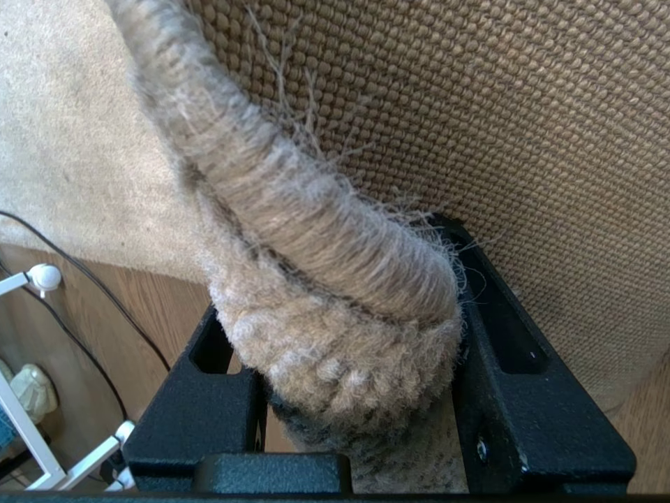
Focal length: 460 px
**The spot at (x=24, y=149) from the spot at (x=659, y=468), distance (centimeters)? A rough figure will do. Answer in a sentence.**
In the real scene, the spot at (x=24, y=149) and the spot at (x=659, y=468) are separated by 85 cm, point to point.

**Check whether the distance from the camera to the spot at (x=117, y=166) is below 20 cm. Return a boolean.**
false

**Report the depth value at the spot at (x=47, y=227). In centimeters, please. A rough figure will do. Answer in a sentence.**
From the lens, the spot at (x=47, y=227) is about 73 cm away.

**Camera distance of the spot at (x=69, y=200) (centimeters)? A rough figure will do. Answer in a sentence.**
Relative to the camera, the spot at (x=69, y=200) sits at a depth of 66 cm.

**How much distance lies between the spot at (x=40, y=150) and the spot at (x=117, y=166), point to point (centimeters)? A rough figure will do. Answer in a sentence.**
The segment joining the spot at (x=40, y=150) and the spot at (x=117, y=166) has a length of 18 cm.

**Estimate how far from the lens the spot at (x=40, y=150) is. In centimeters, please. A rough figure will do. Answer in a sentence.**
The estimated depth of the spot at (x=40, y=150) from the camera is 64 cm.

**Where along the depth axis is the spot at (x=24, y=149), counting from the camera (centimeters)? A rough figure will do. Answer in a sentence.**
The spot at (x=24, y=149) lies at roughly 66 cm from the camera.

